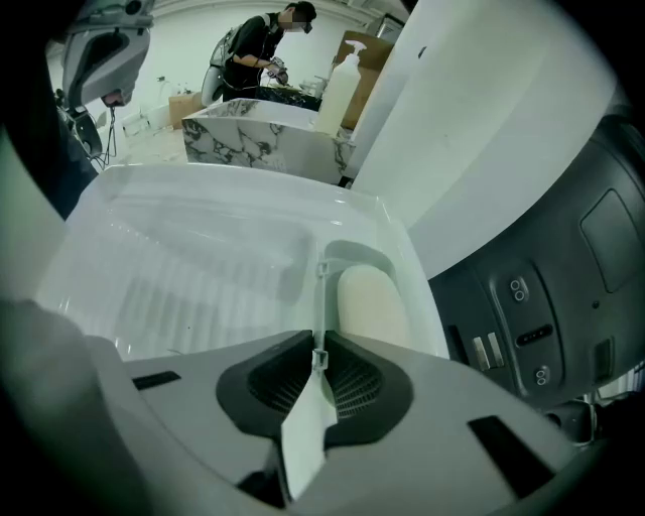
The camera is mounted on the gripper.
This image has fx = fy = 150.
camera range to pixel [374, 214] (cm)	19
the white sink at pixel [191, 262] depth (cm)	13
